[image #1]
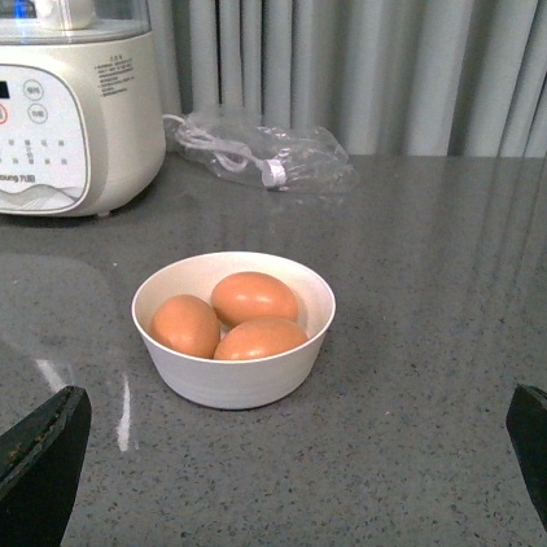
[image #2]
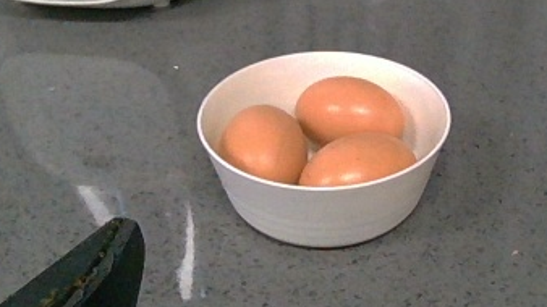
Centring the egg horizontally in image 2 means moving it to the left.
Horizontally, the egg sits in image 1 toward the left.
